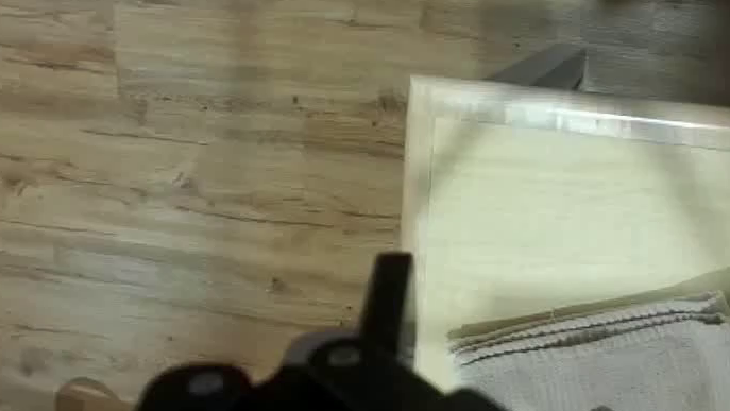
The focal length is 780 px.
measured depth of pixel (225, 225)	1.58 m.
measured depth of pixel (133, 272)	1.68 m.
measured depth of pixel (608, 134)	0.52 m.
